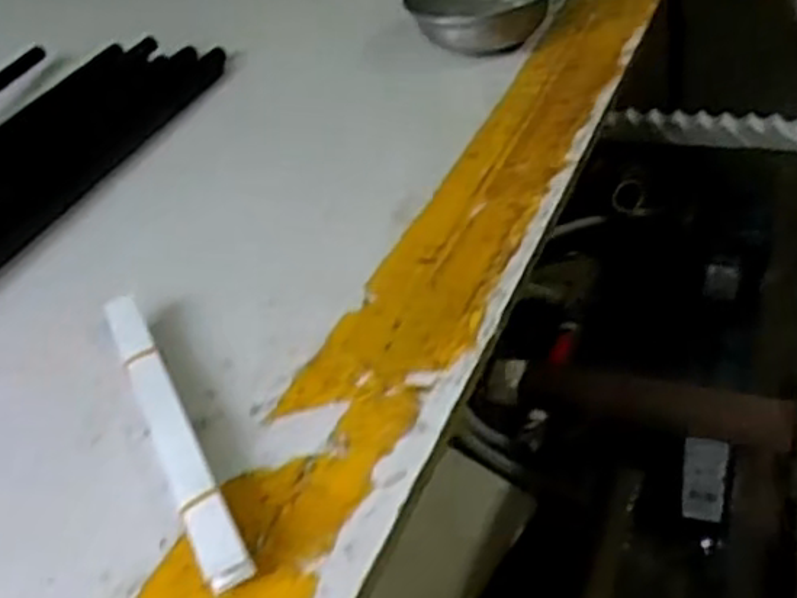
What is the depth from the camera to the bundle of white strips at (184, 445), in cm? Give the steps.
Edges: (113, 300), (234, 587)
True size across the view ≈ 17.7 cm
Size in the image = √((234 - 113)² + (587 - 300)²) = 311 px
Focal length ≈ 890 px
Depth = focal length × true size / size in the image = 890 × 17.7 / 311 = 50.7 cm
